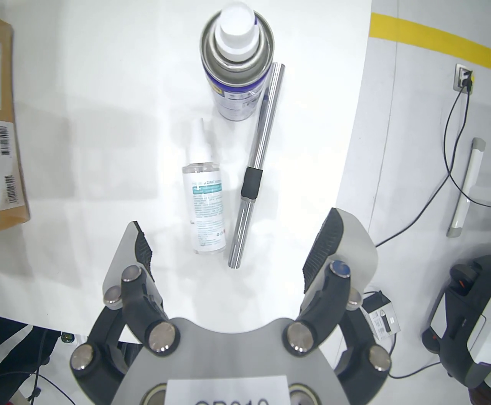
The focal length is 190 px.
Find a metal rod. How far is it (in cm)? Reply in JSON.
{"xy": [253, 173], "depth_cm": 20.1}
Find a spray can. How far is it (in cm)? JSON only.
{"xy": [238, 65], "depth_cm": 10.7}
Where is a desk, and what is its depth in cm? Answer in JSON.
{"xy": [96, 96], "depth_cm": 19.7}
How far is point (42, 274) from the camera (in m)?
0.25
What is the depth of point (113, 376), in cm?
5.7
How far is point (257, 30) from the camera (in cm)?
9.4
